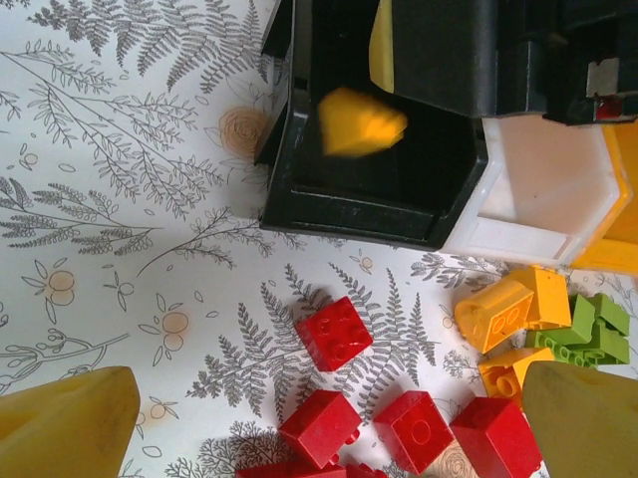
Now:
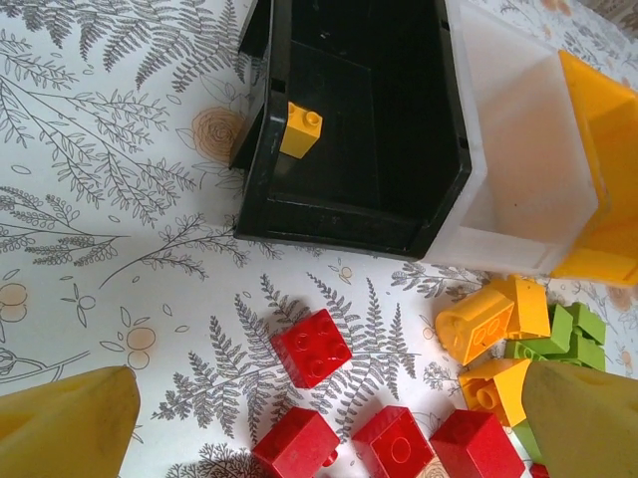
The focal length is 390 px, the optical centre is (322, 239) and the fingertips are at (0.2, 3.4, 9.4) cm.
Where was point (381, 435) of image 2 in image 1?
[402, 417]
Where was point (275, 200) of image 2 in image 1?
[298, 192]
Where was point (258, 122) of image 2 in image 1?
[282, 119]
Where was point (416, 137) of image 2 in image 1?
[433, 131]
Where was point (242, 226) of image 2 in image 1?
[267, 218]
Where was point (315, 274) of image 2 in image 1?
[337, 264]
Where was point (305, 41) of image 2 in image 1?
[325, 41]
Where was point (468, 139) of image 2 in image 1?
[484, 131]
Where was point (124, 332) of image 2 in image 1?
[159, 316]
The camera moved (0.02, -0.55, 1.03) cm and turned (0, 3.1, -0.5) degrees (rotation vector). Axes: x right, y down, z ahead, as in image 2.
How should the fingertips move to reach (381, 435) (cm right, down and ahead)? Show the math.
In image 1: (402, 417)
Lens distortion: small
Without the rotation = (402, 417) rotated by (0, -3.1, 0.5) degrees = (379, 416)
Parallax in y = 416 - 435 = -19 px
Pixels from centre = 416 - 239 = 177 px
Depth = (focal length × move down - pixels from centre × move ahead) / parallax = (390 × (-0.55) - 177 × 1.03) / (-19) = (-214.5 - 182.31) / (-19) = -396.81 / (-19) = 20.9 cm
Right of the camera = (x - centre x) × depth / focal length = (381 - 322) × 20.9 / 390 = 3.2 cm
Down from the camera = (y - centre y) × depth / focal length = (435 - 239) × 20.9 / 390 = 10.5 cm
Offset = (right, down, depth) - fingertips = (3.2, 10.5, 20.9) - (0.2, 3.4, 9.4) = (3.0, 7.1, 11.5) cm
Between the fingers? no
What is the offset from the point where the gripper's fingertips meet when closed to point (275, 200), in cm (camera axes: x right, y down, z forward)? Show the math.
In image 1: (298, 192)
Lens distortion: small
Without the rotation = (298, 192) rotated by (0, -3.1, 0.5) degrees = (277, 191)
Parallax in y = 191 - 200 = -9 px, too small to triangulate
Depth by eye ≈ 19.3 cm
Right of the camera = (x - centre x) × depth / focal length = (275 - 322) × 19.3 / 390 = -2.3 cm
Down from the camera = (y - centre y) × depth / focal length = (200 - 239) × 19.3 / 390 = -1.9 cm
Offset = (right, down, depth) - fingertips = (-2.3, -1.9, 19.3) - (0.2, 3.4, 9.4) = (-2.5, -5.3, 9.9) cm
Between the fingers? no
